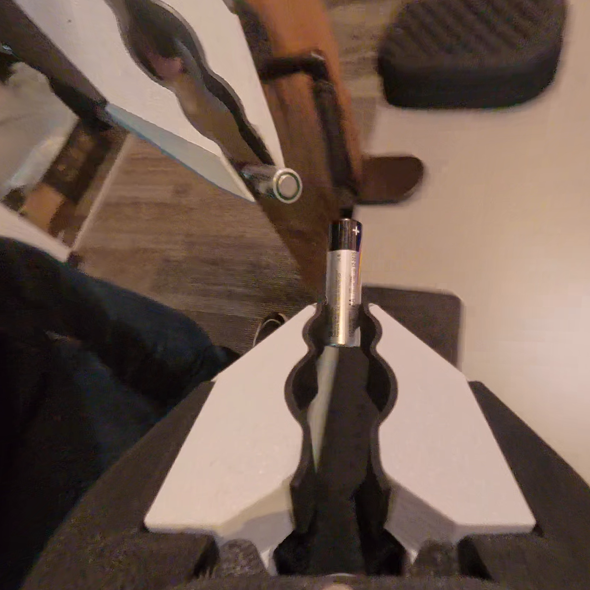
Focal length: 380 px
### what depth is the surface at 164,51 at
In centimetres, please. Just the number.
20.2

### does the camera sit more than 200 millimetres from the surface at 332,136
yes

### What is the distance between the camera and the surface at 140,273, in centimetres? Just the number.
164.1

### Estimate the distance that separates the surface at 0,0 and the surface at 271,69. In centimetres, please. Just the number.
32.5

